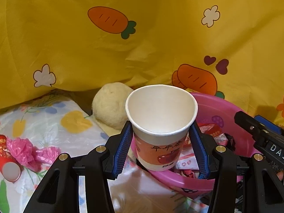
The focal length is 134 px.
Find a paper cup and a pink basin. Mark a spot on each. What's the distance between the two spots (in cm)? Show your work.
Paper cup: pixel (161, 124), depth ≈ 14.5 cm
Pink basin: pixel (228, 109), depth ≈ 27.8 cm
Gap across the image ≈ 15.4 cm
Depth gap = 27.8 − 14.5 = 13.3 cm
Straight-line distance = √(gap across the image² + depth gap²) = √(15.4² + 13.3²) = 20.3 cm
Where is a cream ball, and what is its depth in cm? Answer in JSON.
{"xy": [109, 105], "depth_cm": 32.0}
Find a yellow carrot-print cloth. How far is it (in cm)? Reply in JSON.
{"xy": [163, 27], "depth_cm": 42.3}
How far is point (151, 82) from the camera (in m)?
0.525
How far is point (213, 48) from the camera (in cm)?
33.6
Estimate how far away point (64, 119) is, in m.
0.244
